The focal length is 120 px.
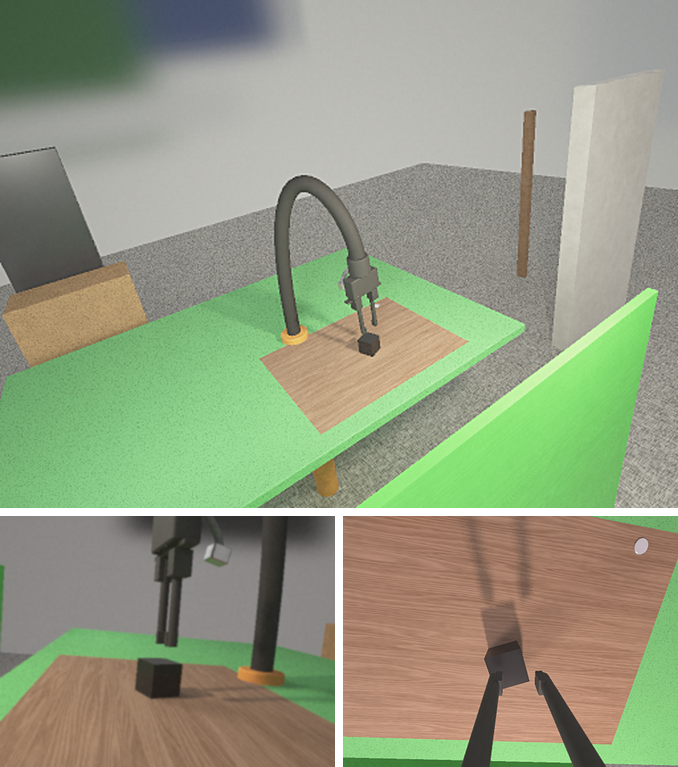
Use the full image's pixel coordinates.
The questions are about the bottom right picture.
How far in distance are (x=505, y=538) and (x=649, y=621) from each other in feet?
0.864

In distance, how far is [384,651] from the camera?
18.9cm

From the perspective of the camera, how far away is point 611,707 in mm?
238

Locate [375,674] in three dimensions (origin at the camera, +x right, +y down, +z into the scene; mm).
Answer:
(-215, 54, 196)

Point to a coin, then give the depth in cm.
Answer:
(640, 546), 17.7 cm

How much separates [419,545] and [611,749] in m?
0.499

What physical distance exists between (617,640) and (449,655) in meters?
0.278

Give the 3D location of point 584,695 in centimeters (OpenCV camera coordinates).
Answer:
(13.8, 10.1, 22.9)

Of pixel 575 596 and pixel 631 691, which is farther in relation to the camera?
pixel 631 691

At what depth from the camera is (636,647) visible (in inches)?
8.41

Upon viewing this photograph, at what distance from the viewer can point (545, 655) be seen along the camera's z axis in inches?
8.11

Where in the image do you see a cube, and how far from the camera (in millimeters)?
(507, 663), 155 millimeters

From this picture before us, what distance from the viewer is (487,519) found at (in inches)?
6.31

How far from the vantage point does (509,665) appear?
0.511ft

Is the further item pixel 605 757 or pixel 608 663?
pixel 605 757

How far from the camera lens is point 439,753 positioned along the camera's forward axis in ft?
0.779

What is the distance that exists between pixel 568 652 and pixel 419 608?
24.2 centimetres

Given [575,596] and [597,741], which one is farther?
[597,741]

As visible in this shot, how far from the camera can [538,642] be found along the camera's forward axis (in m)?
0.201
